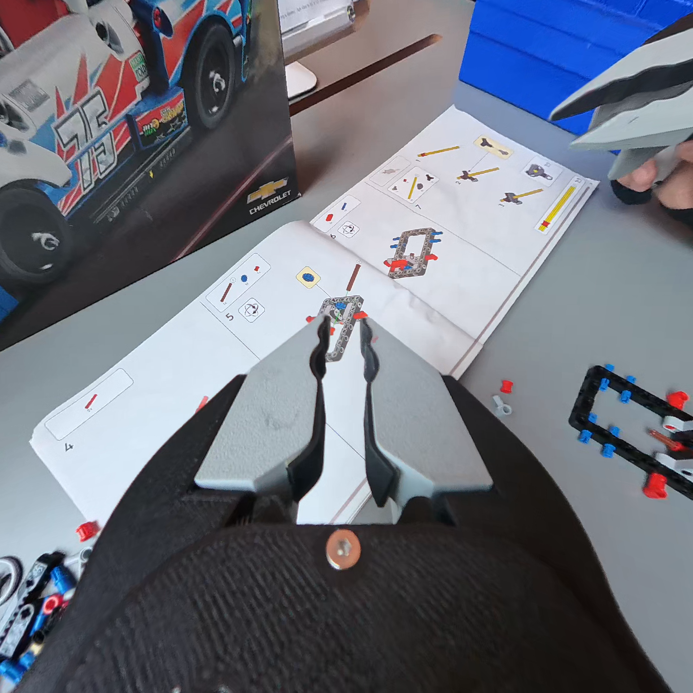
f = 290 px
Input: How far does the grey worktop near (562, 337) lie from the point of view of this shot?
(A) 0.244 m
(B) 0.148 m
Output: (A)
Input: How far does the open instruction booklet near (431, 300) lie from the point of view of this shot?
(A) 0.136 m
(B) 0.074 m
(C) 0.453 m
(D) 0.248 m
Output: (D)
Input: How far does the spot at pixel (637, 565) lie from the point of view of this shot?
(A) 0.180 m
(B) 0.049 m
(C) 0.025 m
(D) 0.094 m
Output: (A)
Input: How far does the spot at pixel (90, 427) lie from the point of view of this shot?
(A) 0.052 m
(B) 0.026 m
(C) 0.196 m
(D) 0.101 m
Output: (C)
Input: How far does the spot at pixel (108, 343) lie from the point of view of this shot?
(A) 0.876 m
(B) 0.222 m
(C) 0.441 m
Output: (B)
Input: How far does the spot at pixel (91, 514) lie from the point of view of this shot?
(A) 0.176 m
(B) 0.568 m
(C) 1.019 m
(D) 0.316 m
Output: (A)
